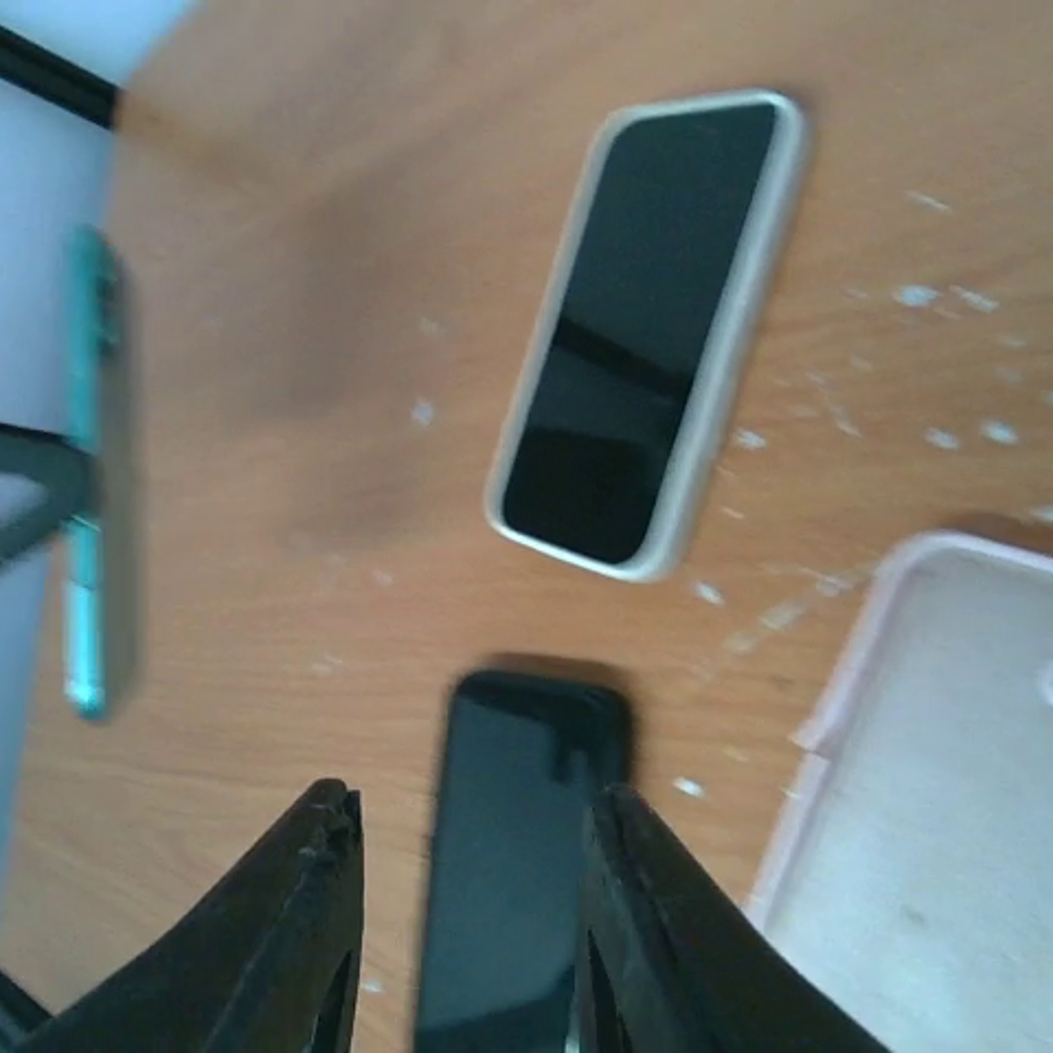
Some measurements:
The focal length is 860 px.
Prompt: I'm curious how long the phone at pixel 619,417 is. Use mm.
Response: 152 millimetres.

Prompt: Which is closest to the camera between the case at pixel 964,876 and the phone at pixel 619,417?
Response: The case.

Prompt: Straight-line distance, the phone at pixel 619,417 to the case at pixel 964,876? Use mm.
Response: 151 millimetres.

